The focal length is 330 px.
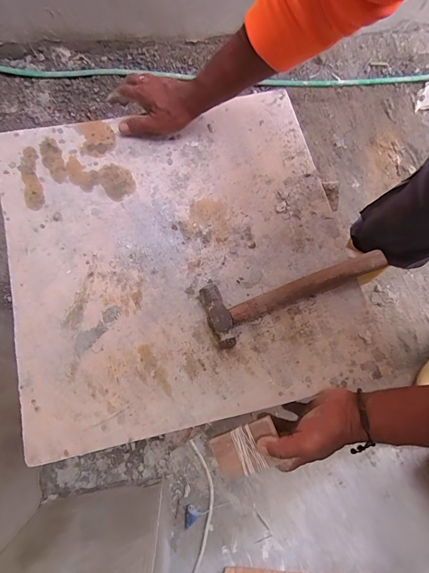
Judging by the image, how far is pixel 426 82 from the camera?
4.318ft

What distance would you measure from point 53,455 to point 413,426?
0.42m

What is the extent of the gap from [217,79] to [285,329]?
0.36 meters

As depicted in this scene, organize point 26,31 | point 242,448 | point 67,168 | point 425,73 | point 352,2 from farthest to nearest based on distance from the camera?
point 425,73 > point 26,31 > point 67,168 > point 242,448 > point 352,2

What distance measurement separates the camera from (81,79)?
3.632ft

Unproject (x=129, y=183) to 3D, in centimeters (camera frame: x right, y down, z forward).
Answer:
(-13.6, -16.4, 52.0)

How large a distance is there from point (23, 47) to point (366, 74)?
1.21 metres

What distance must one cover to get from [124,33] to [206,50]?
27.8cm

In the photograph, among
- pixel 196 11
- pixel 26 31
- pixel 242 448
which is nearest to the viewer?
pixel 242 448

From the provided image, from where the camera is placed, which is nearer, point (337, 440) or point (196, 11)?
point (337, 440)

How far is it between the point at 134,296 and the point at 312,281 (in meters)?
0.25

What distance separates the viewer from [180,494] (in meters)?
0.91

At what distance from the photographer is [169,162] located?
53.5 cm

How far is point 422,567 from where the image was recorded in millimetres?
958

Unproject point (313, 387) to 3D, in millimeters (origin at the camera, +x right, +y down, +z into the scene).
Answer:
(133, 136, 464)

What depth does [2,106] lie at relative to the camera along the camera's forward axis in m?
1.10

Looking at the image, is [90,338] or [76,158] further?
[76,158]

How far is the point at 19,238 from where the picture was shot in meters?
0.48

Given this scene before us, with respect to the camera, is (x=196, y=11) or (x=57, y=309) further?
(x=196, y=11)

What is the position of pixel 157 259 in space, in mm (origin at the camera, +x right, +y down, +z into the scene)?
(-86, -41, 493)

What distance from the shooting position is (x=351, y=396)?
409mm

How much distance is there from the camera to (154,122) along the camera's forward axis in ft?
1.68

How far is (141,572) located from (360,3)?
2.523ft
